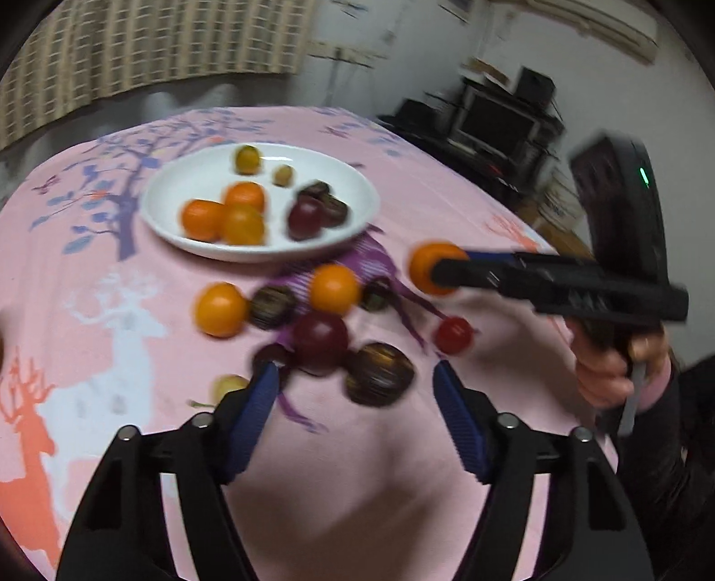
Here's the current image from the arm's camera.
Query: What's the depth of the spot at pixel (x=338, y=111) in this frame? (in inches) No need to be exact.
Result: around 26 in
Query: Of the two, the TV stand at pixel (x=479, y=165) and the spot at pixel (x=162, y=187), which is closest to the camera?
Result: the spot at pixel (x=162, y=187)
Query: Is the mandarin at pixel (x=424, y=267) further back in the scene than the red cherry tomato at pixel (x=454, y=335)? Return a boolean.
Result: false
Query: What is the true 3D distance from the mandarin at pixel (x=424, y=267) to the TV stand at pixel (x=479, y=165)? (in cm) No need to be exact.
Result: around 105 cm
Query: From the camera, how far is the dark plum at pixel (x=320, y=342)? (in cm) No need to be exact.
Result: around 15 cm
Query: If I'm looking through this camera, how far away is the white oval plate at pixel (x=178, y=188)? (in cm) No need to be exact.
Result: around 26 cm
